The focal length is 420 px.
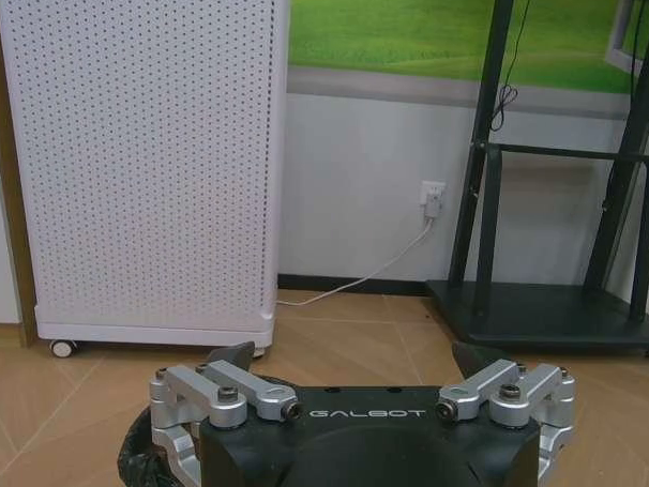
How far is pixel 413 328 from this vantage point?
133.7cm

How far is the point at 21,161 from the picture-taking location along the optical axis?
2.972ft

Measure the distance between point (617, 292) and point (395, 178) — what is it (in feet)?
3.003

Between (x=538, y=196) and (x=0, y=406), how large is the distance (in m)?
1.651

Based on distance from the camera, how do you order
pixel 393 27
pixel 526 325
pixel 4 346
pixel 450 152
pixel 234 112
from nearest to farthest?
pixel 234 112 → pixel 4 346 → pixel 526 325 → pixel 393 27 → pixel 450 152

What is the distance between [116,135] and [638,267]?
1503 millimetres

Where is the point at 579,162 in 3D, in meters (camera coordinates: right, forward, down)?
(0.908, 1.471, -0.289)

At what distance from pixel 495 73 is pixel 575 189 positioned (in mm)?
567

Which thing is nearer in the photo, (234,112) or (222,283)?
(234,112)

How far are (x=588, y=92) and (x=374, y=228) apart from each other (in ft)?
2.814

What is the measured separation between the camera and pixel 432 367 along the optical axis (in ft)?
3.684

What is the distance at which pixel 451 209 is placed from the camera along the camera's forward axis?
150.6 centimetres

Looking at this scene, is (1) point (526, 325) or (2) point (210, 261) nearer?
(2) point (210, 261)

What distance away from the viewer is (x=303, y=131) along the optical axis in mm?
1414

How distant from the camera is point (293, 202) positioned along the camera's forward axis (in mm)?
1481

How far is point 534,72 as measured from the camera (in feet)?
4.542

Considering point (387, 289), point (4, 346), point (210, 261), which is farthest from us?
point (387, 289)

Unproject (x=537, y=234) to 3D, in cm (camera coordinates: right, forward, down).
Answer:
(79.1, 154.1, -3.1)

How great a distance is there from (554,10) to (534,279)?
36.48 inches

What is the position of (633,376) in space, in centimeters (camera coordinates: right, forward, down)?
(86.4, 113.8, 37.2)

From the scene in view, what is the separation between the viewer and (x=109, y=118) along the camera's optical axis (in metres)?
0.887

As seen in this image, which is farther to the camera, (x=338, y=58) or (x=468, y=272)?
(x=468, y=272)

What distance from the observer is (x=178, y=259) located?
0.977m
